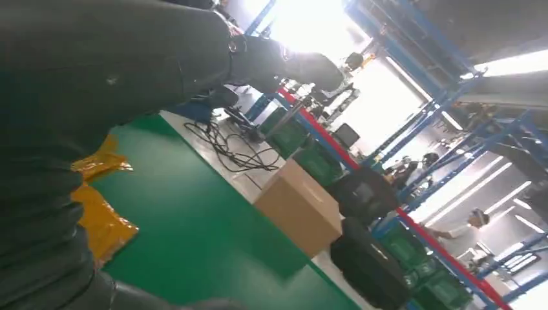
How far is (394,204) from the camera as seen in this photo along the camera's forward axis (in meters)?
1.606

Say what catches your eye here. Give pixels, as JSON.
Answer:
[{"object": "cardboard box", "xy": [300, 206]}]

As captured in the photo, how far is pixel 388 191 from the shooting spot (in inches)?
63.98

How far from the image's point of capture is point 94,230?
1.143 ft
